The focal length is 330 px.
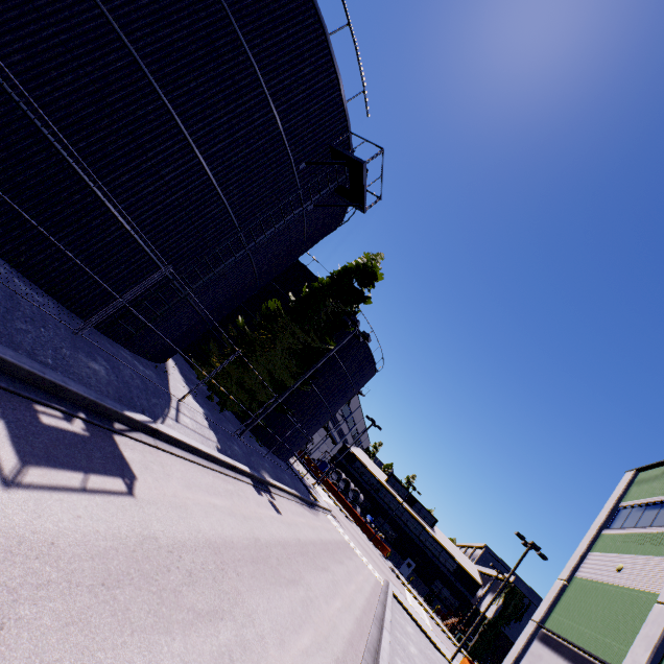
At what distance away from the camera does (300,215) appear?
48.8ft

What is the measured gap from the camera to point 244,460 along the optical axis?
16.6 metres

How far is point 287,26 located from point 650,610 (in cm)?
2283

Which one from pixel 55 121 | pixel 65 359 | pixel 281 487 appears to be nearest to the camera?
pixel 65 359

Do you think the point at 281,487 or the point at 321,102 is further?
the point at 281,487

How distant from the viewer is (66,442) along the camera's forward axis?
213 inches

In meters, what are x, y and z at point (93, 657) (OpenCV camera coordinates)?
(-2.30, 3.13, 3.21)

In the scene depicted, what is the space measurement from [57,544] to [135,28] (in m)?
11.9

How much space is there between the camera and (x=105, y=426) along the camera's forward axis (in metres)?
6.81

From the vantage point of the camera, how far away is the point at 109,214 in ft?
32.1

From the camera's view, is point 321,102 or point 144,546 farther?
point 321,102

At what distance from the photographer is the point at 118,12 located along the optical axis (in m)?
8.72

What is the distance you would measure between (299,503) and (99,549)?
59.6ft

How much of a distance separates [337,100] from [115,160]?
821 centimetres

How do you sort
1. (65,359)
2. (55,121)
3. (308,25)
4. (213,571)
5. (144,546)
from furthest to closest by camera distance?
(308,25) > (55,121) > (65,359) > (213,571) > (144,546)

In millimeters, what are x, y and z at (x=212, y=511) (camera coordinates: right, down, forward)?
(-2987, 4473, 8333)

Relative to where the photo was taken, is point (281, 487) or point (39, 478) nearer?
point (39, 478)

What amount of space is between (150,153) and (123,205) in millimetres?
1708

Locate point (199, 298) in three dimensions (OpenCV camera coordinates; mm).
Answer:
(-5450, -1397, 13764)

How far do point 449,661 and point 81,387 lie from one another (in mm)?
29448

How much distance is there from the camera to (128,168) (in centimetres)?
967

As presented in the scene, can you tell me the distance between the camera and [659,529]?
13911 mm

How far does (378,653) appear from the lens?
10534mm
